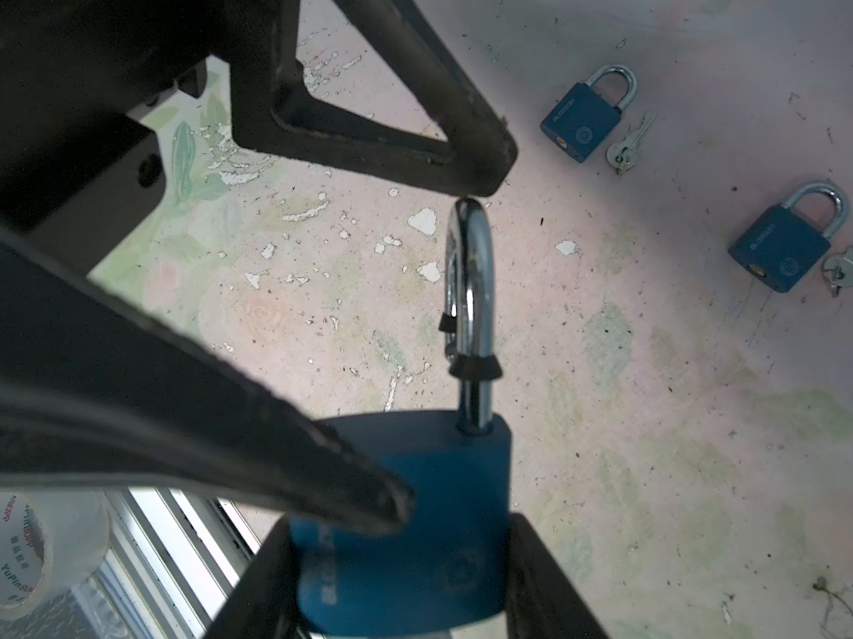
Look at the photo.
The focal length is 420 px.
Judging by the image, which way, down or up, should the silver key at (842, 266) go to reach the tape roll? down
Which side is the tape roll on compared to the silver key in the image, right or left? left
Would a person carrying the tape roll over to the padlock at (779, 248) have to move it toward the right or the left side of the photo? right
